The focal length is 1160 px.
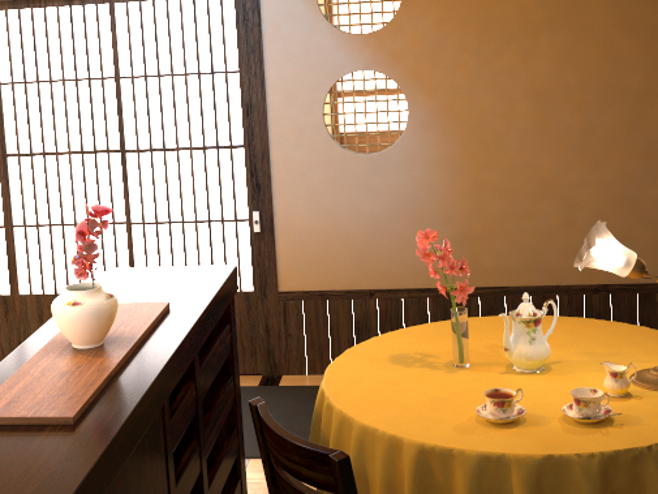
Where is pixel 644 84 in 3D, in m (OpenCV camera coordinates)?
(1.50, -0.78, 5.54)

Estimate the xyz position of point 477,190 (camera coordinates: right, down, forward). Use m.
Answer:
(0.73, -0.28, 5.73)

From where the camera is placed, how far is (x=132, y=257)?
19.7ft

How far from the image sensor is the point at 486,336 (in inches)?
165

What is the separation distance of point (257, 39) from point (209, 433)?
246cm

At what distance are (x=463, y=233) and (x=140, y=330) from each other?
267cm

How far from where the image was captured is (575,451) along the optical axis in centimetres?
320

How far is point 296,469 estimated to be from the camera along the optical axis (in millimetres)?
2700

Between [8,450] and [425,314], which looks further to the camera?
[425,314]

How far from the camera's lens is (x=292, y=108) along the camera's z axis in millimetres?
5726

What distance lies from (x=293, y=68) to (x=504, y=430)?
2.79m

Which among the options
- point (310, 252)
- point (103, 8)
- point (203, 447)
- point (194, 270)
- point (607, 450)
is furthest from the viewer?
point (103, 8)

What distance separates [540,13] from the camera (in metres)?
5.51

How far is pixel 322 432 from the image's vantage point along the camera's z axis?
3712 millimetres

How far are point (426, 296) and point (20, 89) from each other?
3617 millimetres

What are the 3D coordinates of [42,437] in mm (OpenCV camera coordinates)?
(-664, 438, 2697)

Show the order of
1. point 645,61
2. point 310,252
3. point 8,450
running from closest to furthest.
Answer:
1. point 8,450
2. point 645,61
3. point 310,252

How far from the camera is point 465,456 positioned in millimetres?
3232

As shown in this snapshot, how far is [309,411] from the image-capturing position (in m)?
5.51

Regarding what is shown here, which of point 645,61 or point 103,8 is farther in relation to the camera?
point 103,8

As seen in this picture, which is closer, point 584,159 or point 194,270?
point 194,270

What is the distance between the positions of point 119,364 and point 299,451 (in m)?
0.72

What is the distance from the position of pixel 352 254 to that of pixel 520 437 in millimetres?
2639
